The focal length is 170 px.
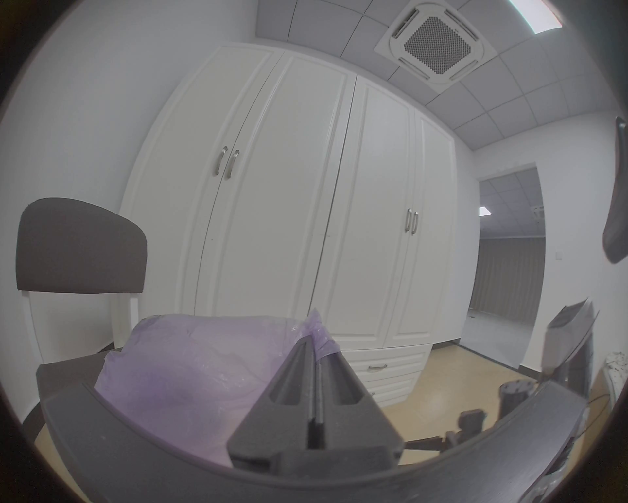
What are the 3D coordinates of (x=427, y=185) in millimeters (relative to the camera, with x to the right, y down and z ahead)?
(592, -344, 744)

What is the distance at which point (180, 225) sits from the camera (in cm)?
47.5

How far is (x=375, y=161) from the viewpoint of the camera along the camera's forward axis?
0.66 meters

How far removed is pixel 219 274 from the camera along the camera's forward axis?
516 millimetres

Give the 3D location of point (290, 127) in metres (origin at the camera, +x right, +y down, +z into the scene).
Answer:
(-0.089, -0.477, 0.559)

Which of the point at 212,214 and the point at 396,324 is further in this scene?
the point at 396,324

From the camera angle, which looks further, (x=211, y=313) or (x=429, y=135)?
(x=429, y=135)

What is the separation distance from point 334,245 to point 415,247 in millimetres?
423

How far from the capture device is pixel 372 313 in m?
0.67

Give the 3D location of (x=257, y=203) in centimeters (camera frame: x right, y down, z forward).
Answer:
(-18.8, -16.4, 54.1)

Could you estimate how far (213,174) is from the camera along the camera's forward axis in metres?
0.50

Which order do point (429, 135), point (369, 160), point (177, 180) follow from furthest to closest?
point (429, 135)
point (369, 160)
point (177, 180)

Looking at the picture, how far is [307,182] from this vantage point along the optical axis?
583mm

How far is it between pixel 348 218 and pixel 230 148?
0.51 meters

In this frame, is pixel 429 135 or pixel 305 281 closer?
pixel 305 281

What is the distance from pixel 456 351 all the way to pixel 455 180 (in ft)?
6.76

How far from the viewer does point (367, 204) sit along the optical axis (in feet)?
2.13

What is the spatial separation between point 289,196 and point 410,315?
2.543ft

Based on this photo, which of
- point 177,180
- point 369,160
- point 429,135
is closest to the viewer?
point 177,180

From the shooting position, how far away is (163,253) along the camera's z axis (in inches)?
18.11

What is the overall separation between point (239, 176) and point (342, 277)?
0.52m

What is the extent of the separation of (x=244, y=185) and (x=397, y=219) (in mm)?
629

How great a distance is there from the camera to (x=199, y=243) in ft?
1.62
